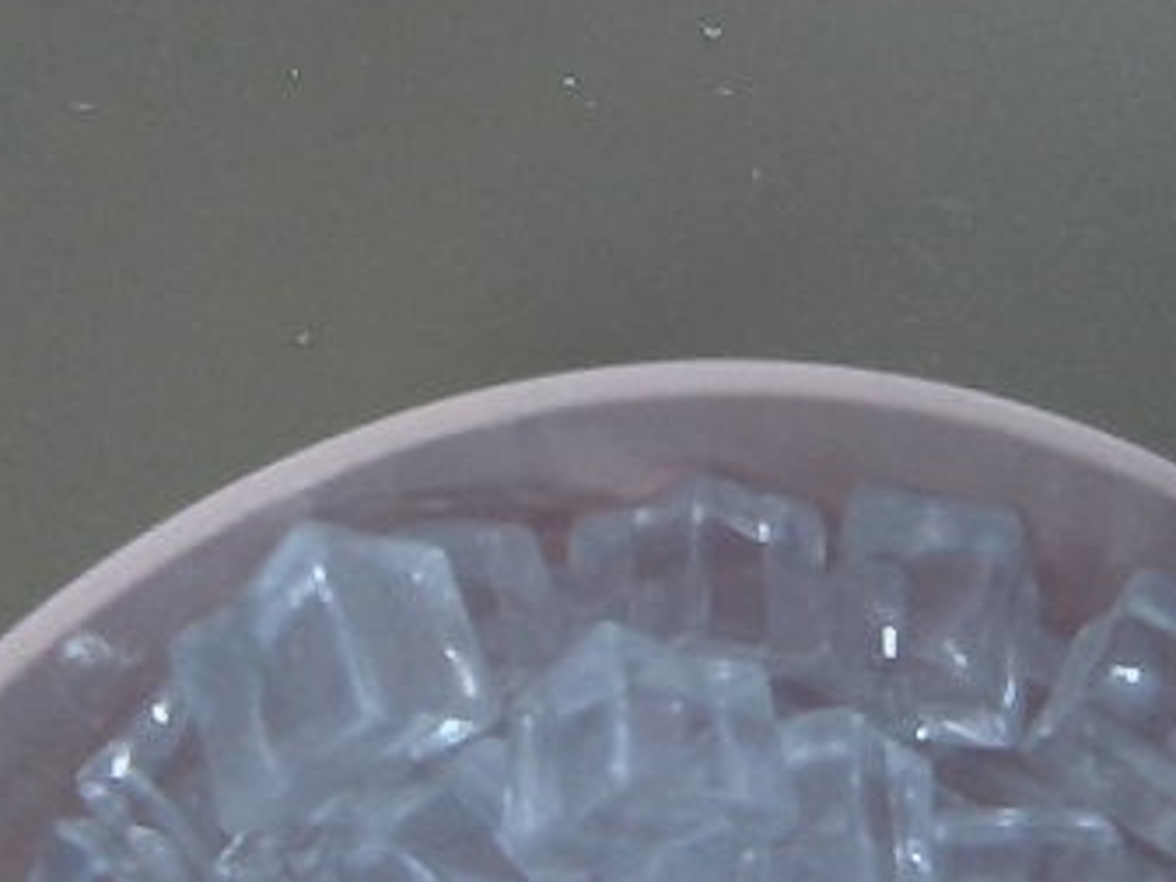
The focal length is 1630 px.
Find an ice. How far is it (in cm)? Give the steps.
Pixel: (645, 747)
Edges: (510, 742), (785, 770)
Span in the image = sqrt((785 - 510)^2 + (770 - 742)^2) = 276 px
True span: about 3.0 cm
Distance from the camera = focal length * true span / span in the image = 1630 * 3.0 / 276 = 17.7 cm
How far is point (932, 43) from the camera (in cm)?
27.3
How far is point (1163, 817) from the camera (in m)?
0.18
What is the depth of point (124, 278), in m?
0.25
